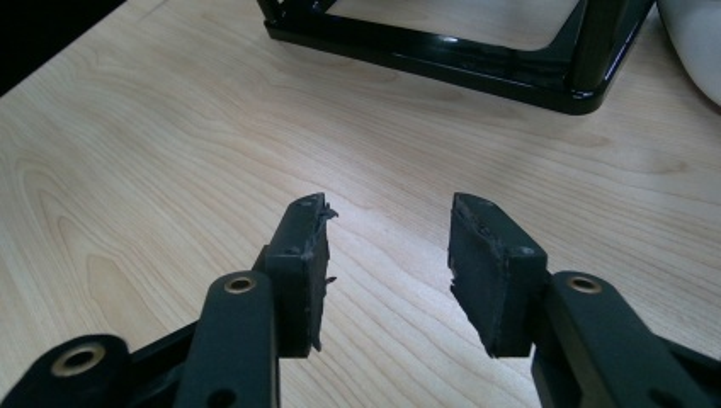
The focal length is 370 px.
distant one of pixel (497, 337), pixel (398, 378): Pixel (398, 378).
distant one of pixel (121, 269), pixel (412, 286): Pixel (121, 269).
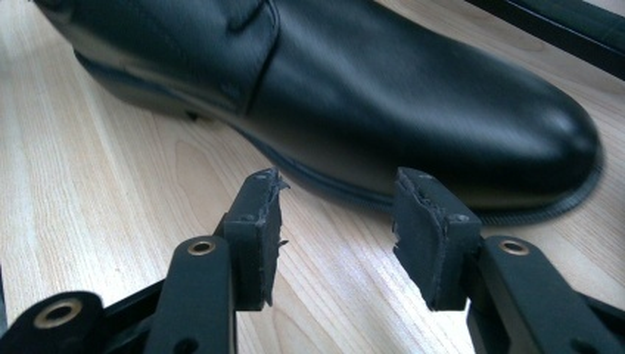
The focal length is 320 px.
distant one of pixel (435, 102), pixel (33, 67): Pixel (33, 67).
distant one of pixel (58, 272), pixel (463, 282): Pixel (58, 272).
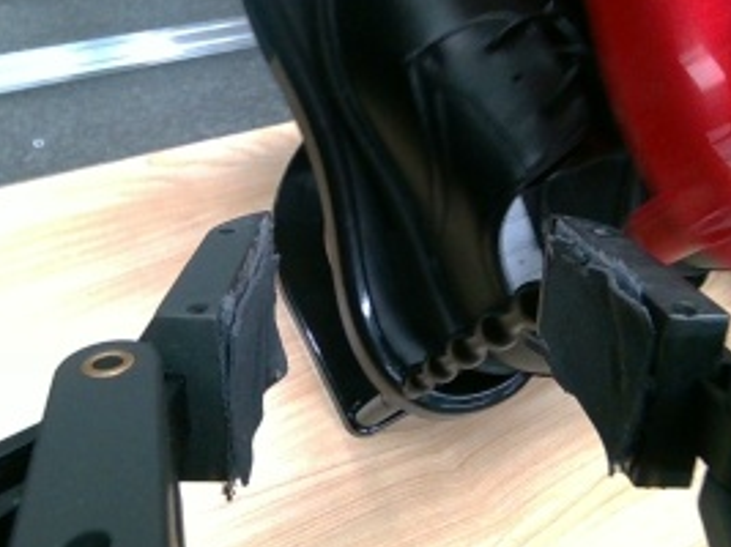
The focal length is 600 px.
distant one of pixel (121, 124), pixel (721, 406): Pixel (121, 124).
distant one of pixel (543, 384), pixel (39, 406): Pixel (543, 384).
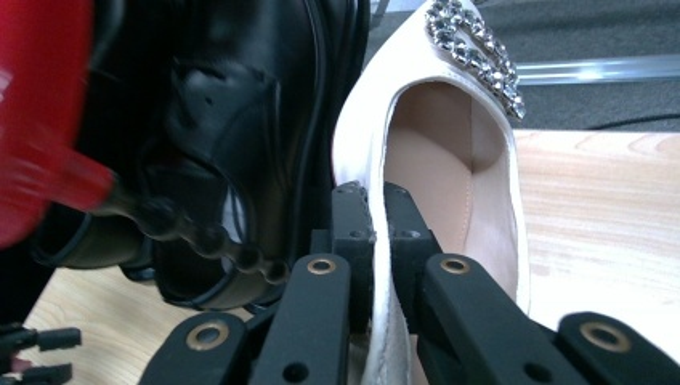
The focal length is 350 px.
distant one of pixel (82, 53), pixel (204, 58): Pixel (204, 58).
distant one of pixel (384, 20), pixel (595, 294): Pixel (384, 20).
